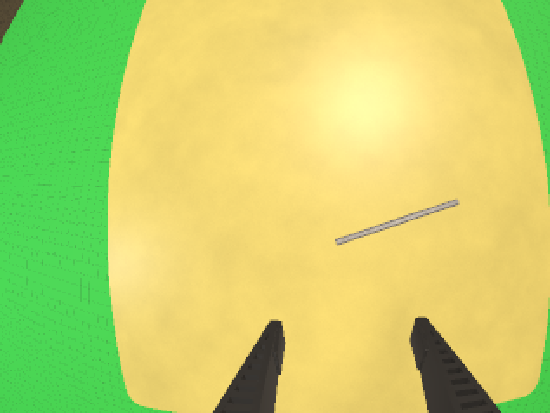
Tell me the distance between the surface at (420, 113) and the surface at (497, 6). about 14.8 cm
What depth does the camera see the surface at (493, 155) at? about 15.7 cm
The surface at (497, 6): more than 40 cm from the lens or not? (Y/N) N
Depth comparison between the surface at (420, 113) and the surface at (87, 335): which is farther? the surface at (87, 335)
What's the range from the camera to the surface at (151, 261)? about 18.8 cm
